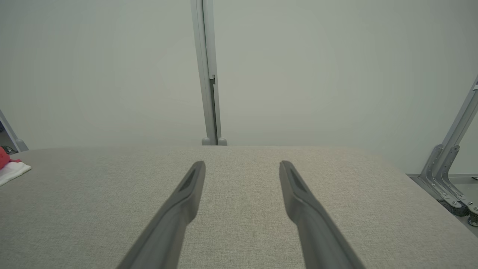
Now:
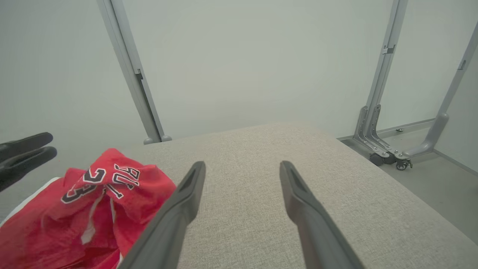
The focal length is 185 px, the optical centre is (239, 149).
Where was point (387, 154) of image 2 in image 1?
[459, 204]
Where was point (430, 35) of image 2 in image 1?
out of view
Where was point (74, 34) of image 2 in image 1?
[166, 37]
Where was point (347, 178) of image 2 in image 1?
[428, 228]
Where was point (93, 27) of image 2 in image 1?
[184, 33]
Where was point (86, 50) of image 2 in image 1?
[173, 52]
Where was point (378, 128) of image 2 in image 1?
[451, 172]
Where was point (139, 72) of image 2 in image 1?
[213, 77]
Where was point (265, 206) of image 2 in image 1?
hidden
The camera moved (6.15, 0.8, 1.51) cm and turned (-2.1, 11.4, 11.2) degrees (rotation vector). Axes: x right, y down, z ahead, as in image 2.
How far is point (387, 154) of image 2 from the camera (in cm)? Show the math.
In image 1: (459, 204)
Lens distortion: too large to triangulate
Depth ~ 82.3 cm
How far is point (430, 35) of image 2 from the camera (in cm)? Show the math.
In image 1: out of view, so can't triangulate
Depth ~ 74.8 cm
